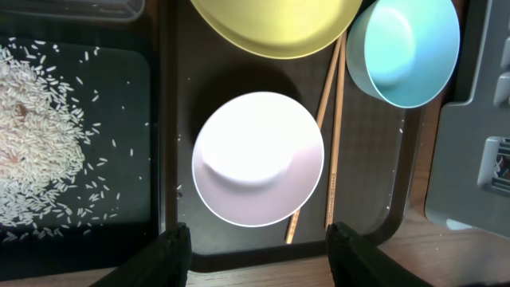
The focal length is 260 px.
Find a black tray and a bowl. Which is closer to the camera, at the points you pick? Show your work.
Black tray: pixel (221, 72), depth ≈ 24.4 cm
Bowl: pixel (257, 160), depth ≈ 26.8 cm
Depths: 24.4 < 26.8
Answer: black tray
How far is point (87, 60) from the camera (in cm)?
20.9
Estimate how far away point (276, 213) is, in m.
0.252
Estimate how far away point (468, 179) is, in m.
0.312
